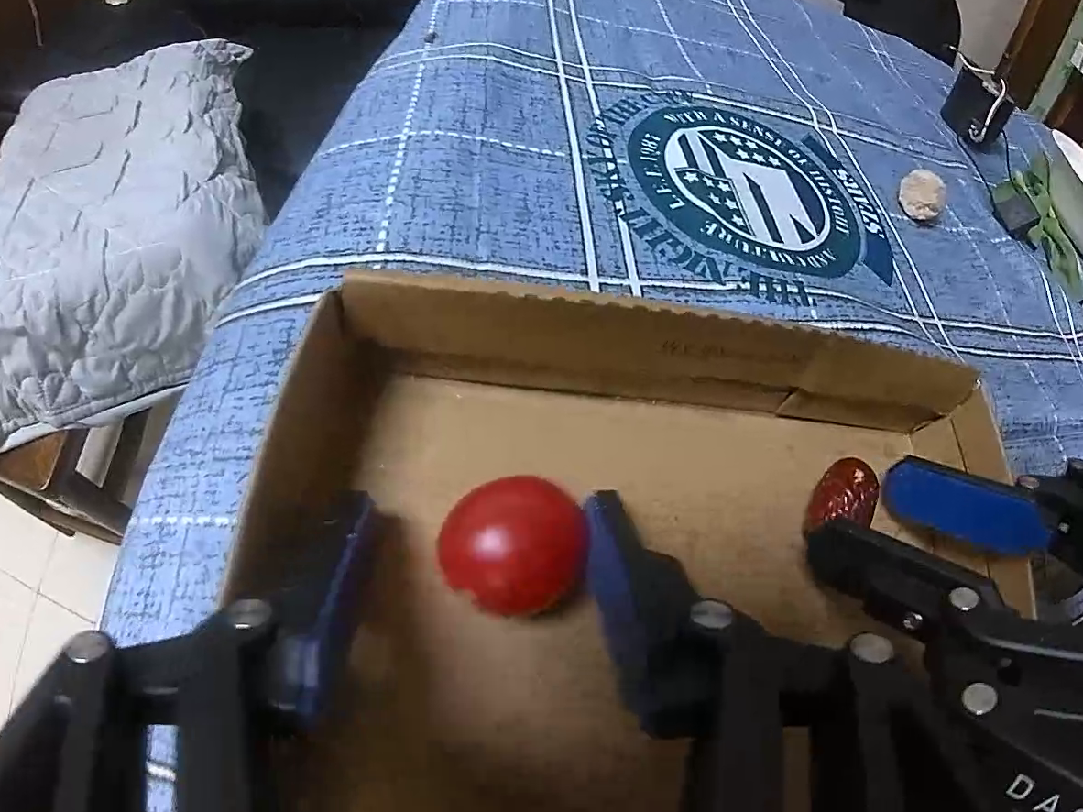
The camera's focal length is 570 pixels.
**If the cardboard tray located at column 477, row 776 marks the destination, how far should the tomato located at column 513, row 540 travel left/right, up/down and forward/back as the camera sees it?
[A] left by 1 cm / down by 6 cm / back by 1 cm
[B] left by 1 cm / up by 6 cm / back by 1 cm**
[A] left by 1 cm / down by 6 cm / back by 1 cm

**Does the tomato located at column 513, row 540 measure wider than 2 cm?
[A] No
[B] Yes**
[B] Yes

